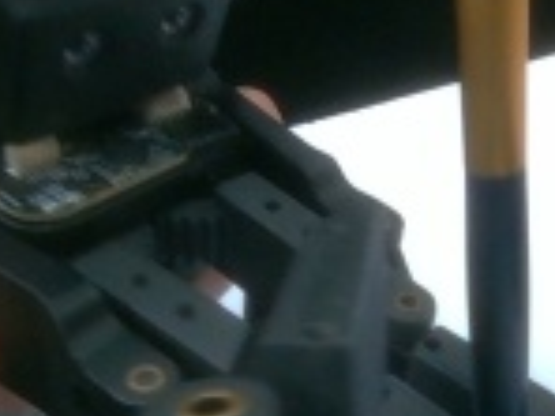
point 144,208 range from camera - 15.5 cm
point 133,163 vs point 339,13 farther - point 339,13
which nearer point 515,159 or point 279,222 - point 515,159
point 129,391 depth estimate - 12.1 cm
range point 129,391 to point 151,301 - 1.9 cm
